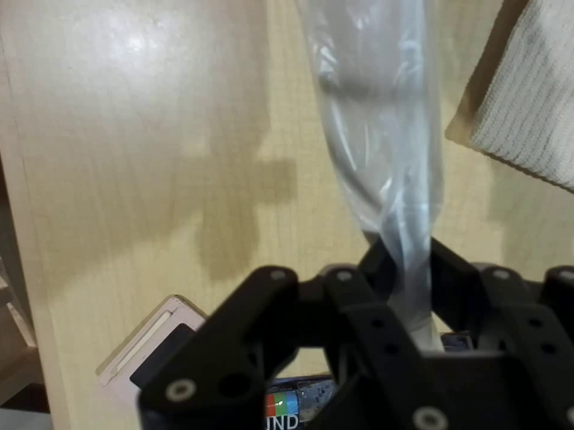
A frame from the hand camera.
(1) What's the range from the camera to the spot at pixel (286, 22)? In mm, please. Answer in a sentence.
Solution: In camera coordinates, the spot at pixel (286, 22) has a depth of 278 mm.
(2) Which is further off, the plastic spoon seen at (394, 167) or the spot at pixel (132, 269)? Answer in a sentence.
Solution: Measured from the camera, the farther of the plastic spoon seen at (394, 167) and the spot at pixel (132, 269) is the spot at pixel (132, 269).
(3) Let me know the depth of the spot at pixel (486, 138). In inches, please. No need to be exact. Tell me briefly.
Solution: The depth of the spot at pixel (486, 138) is 10 in.
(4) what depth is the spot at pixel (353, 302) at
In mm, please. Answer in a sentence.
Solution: The distance from the camera to the spot at pixel (353, 302) is 109 mm.
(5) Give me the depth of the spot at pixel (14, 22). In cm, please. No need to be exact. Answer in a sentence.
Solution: The distance from the camera to the spot at pixel (14, 22) is 31 cm.
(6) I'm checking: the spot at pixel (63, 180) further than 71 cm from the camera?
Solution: no
